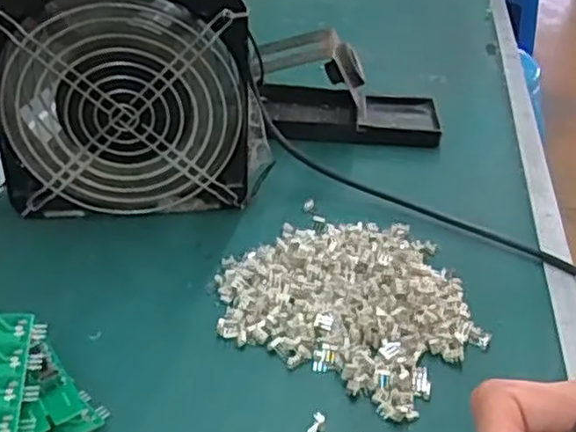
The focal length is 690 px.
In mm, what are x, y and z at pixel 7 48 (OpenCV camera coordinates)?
(-155, -94, 392)

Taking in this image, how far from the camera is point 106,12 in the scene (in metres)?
0.390

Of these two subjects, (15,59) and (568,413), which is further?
(15,59)

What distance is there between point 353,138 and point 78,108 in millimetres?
227

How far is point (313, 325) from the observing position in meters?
0.372

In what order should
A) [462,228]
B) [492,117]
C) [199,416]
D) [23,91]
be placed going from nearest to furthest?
[199,416], [23,91], [462,228], [492,117]

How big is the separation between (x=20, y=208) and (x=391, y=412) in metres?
0.271

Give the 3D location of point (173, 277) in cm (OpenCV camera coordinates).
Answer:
(-6.7, 3.6, 41.7)

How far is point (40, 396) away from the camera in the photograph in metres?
0.299

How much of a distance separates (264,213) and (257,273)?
0.269ft

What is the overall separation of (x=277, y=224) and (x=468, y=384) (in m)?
0.176

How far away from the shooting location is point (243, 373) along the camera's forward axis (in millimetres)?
354

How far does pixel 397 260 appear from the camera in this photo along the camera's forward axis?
0.409m

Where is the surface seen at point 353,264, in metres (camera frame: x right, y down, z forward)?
(0.039, 0.028, 0.409)

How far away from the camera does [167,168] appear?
44.4 cm

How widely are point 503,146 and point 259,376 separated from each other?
32.4cm

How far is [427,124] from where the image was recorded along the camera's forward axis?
1.949ft

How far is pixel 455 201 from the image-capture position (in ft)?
1.566

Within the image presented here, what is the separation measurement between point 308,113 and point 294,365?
0.304 meters

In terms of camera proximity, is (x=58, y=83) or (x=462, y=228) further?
(x=462, y=228)

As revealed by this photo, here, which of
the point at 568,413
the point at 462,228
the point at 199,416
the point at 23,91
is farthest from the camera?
the point at 462,228

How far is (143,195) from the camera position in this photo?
0.457m

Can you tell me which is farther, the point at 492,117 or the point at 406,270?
the point at 492,117
